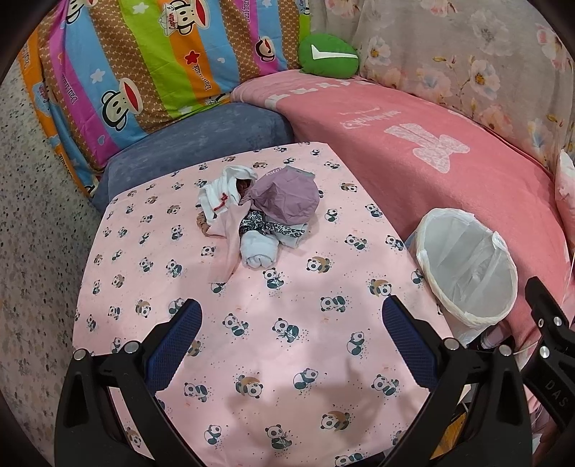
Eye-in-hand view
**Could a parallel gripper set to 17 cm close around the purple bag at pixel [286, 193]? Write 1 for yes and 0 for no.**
1

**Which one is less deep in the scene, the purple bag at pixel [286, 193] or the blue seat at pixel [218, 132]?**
The purple bag

